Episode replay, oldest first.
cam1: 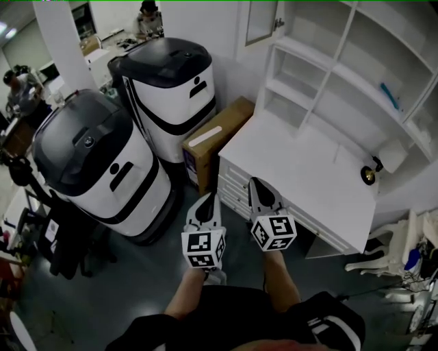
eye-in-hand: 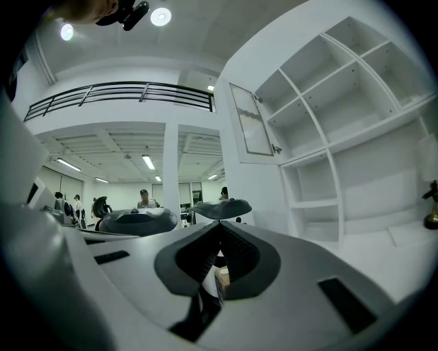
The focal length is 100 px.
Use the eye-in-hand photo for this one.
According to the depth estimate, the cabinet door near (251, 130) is 54 cm from the camera.
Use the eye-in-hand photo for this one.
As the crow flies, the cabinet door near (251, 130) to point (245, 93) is 37 cm.
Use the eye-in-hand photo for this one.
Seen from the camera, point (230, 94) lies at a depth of 56 cm.
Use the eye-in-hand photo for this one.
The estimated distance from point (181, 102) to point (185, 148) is 111 cm.
